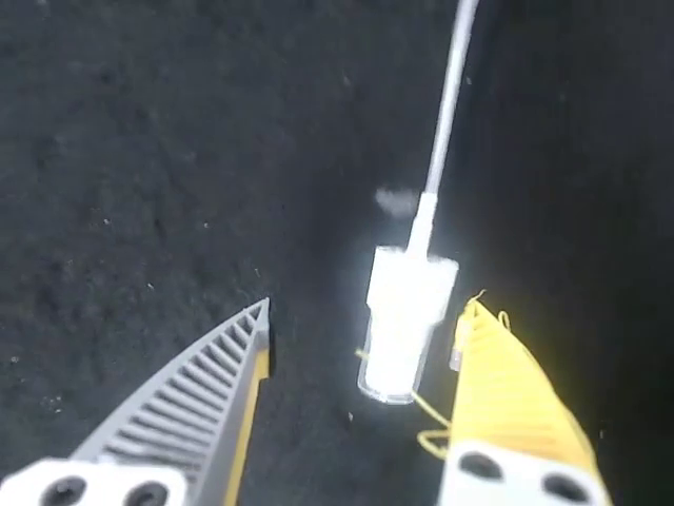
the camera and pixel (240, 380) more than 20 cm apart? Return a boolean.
false
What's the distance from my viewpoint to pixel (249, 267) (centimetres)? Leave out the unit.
14.5
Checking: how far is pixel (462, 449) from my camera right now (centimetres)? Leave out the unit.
7.8
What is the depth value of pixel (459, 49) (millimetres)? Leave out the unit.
135
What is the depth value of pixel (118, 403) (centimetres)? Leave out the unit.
15.2
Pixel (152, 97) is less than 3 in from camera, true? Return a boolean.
false
